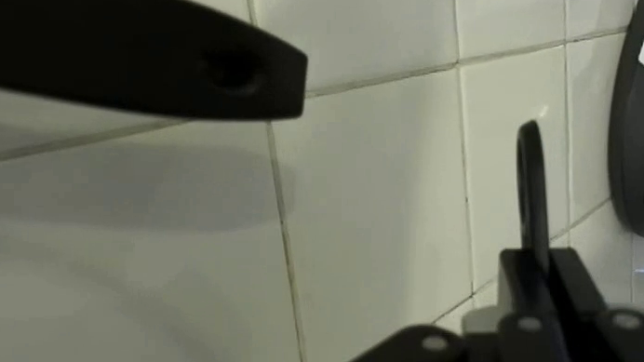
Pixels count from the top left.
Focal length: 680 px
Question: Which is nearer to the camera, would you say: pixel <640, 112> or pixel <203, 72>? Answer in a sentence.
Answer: Of pixel <640, 112> and pixel <203, 72>, the one in front from the camera's view is pixel <203, 72>.

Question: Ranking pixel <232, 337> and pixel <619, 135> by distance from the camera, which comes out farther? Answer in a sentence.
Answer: Between pixel <232, 337> and pixel <619, 135>, the more distant from the lens is pixel <619, 135>.

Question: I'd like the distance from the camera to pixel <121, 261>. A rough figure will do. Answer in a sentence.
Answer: Pixel <121, 261> lies at roughly 194 mm from the camera.

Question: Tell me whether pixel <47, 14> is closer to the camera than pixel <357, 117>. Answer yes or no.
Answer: yes

